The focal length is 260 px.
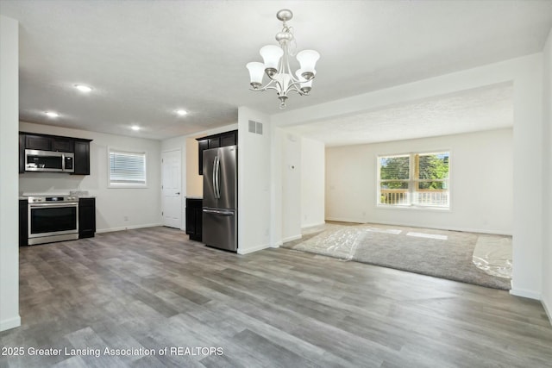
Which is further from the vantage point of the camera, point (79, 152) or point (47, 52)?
point (79, 152)

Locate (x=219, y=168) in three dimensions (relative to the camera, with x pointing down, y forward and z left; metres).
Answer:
(-0.29, 4.88, 1.05)

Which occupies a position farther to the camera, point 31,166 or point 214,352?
point 31,166

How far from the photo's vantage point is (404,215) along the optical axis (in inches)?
305

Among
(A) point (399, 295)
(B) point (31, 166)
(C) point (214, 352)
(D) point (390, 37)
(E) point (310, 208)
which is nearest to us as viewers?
(C) point (214, 352)

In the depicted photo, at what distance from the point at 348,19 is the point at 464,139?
6.33m

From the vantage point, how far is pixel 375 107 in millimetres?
3764

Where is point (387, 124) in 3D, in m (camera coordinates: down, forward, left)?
(-1.32, 5.79, -2.47)

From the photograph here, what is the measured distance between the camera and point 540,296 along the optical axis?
268 cm

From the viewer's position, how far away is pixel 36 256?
14.3 ft

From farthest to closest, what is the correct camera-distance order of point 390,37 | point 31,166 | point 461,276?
point 31,166
point 461,276
point 390,37

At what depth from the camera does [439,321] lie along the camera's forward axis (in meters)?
2.28

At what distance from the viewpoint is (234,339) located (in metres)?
2.01

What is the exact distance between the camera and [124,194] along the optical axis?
708cm

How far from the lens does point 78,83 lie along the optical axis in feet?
11.5

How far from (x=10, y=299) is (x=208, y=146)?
386cm

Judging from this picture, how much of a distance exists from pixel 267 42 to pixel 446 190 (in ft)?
22.2

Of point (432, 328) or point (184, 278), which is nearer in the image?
point (432, 328)

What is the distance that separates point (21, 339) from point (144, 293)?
100 centimetres

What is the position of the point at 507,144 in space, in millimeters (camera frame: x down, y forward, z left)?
(-951, 6277, -5554)

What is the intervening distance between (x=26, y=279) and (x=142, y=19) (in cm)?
342

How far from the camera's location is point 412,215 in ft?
24.9

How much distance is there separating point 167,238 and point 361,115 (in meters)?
4.95
